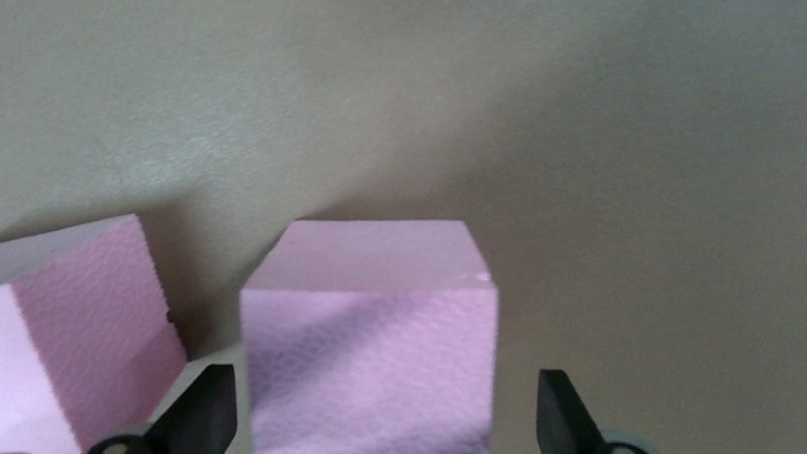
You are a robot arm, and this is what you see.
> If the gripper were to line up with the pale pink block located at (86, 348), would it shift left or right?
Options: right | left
left
